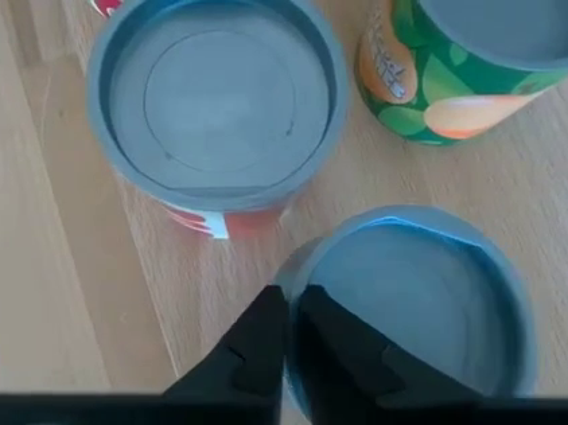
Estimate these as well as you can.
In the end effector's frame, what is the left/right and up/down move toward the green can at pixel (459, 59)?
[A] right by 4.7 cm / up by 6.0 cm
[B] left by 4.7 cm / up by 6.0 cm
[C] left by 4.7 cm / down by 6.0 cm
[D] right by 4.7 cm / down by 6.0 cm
A
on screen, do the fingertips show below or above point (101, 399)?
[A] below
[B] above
B
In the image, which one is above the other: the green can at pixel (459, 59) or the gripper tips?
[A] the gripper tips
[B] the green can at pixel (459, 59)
B
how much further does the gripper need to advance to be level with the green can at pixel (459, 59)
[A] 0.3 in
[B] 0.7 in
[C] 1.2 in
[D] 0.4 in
C
